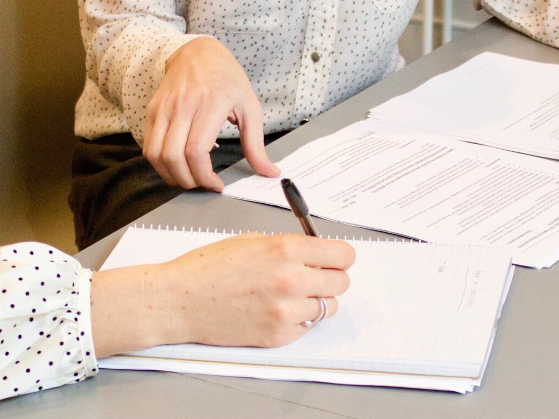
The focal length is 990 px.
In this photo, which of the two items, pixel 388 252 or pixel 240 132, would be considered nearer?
pixel 388 252

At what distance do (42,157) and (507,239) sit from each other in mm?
719

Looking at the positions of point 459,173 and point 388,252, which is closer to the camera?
point 388,252

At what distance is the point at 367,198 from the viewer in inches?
32.5

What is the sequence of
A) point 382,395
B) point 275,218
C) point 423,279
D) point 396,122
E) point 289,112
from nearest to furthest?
point 382,395, point 423,279, point 275,218, point 396,122, point 289,112

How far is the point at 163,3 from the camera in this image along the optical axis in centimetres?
113

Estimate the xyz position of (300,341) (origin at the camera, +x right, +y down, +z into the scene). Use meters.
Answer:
(0.01, 0.08, 0.62)

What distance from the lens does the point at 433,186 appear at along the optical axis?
84cm

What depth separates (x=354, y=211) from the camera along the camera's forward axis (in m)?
0.80

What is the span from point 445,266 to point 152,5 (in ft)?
1.83

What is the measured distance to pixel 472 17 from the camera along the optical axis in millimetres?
2757

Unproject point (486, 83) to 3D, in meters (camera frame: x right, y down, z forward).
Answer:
(0.23, -0.14, 1.09)

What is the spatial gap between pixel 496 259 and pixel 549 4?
634mm

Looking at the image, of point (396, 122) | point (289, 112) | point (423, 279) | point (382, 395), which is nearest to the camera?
point (382, 395)

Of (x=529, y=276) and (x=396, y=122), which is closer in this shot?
(x=529, y=276)

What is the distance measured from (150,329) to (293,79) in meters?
0.64

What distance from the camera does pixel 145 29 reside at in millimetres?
1056

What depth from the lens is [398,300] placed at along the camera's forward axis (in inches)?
25.8

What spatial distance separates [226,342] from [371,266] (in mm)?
138

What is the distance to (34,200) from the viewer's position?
1.27 m

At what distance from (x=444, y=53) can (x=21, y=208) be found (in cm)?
56

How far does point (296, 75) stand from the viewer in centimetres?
121

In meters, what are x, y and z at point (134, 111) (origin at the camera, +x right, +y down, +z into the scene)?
(-0.15, -0.10, 1.04)
